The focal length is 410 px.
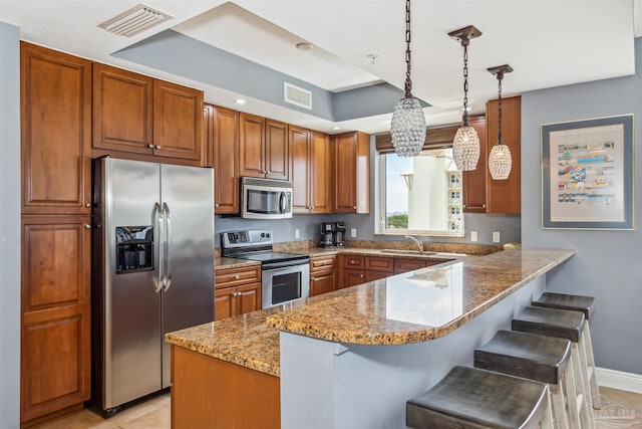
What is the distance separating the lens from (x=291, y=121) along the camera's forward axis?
14.6 feet

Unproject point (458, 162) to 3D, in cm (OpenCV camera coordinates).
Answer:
(90, -34, 266)

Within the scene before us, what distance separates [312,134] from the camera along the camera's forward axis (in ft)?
16.1

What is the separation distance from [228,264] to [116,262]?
1.05 meters

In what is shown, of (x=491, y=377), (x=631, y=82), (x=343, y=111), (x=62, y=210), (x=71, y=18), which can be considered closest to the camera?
(x=491, y=377)

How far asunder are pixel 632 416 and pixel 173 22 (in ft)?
12.2

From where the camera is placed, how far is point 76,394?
2625 millimetres

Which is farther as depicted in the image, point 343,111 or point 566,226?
point 343,111

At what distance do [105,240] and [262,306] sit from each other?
1.61 meters

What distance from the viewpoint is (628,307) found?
3137mm

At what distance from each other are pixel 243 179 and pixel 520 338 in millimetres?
2779

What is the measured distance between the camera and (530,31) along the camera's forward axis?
2.29 metres

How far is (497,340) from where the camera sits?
2.02 meters

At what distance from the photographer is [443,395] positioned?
140cm

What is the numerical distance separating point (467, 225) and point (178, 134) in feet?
10.4

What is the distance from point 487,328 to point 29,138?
285cm

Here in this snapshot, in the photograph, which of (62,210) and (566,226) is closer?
(62,210)

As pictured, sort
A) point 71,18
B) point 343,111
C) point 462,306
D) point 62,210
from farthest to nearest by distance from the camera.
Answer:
point 343,111 > point 62,210 > point 71,18 > point 462,306

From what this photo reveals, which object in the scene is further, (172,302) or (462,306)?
(172,302)

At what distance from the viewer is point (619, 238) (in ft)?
10.3

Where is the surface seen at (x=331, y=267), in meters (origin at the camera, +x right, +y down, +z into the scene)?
(0.12, 0.62, 4.75)

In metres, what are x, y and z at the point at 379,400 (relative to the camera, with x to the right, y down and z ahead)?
(0.18, 0.58, 1.28)

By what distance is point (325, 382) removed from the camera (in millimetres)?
1070
